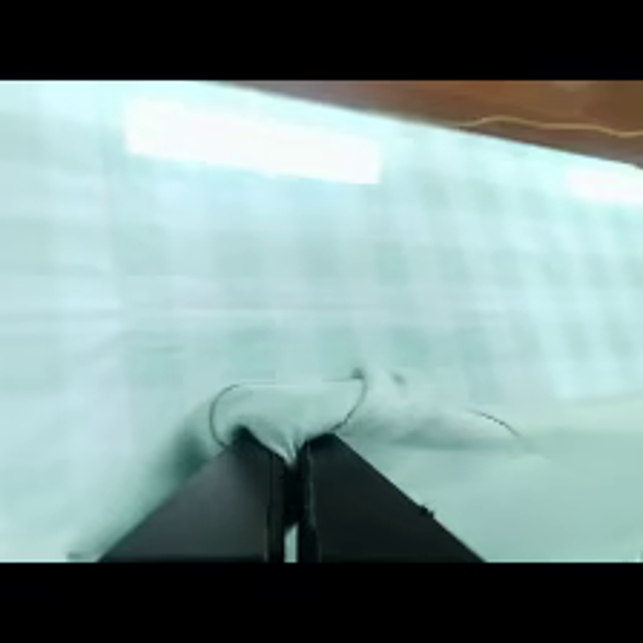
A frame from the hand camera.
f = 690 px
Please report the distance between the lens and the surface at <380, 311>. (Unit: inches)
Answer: 23.3in
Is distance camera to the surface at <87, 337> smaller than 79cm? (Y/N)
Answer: Y
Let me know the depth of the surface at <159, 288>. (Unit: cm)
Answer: 48.8cm
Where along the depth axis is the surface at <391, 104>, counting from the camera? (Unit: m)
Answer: 0.671m
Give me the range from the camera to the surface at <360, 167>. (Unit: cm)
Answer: 63.2cm
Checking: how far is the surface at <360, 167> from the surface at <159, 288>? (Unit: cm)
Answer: 24.3cm
